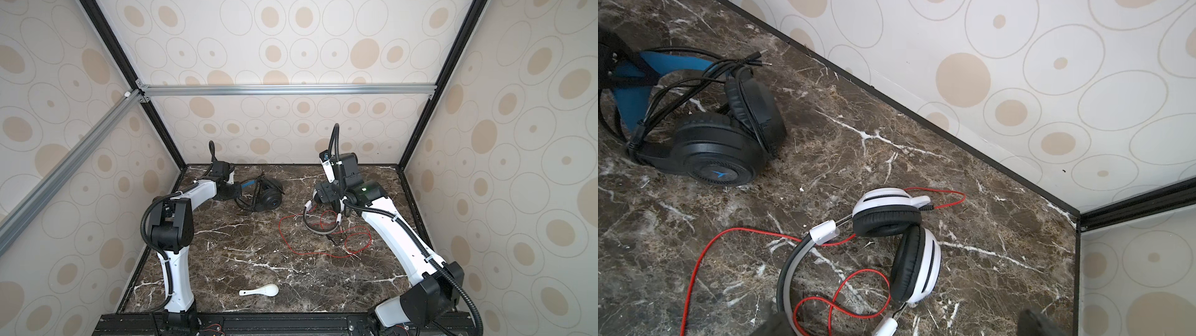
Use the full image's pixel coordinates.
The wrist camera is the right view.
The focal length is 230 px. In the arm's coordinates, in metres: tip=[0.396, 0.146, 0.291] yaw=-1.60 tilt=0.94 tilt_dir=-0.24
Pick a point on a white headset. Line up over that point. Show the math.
White headset: at (928, 261)
Where the gripper would land: (849, 311)
Gap right in the image ~ 0.084 m
Gap up in the image ~ 0.053 m
Image right, in the arm's axes = (cos(yaw), sin(yaw)) = (cos(-1.60), sin(-1.60)) = (-0.029, -1.000)
Image up, in the arm's axes = (-sin(yaw), cos(yaw)) = (1.000, -0.029)
Move = gap right * image right + gap up * image up = 0.084 * (-0.029, -1.000) + 0.053 * (1.000, -0.029) = (0.051, -0.086) m
New position = tip + move = (0.396, 0.146) + (0.051, -0.086) = (0.447, 0.060) m
Length of the move = sqrt(0.051**2 + (-0.086)**2) = 0.100 m
Lined up already (within 0.02 m)? 0.100 >= 0.02, so no
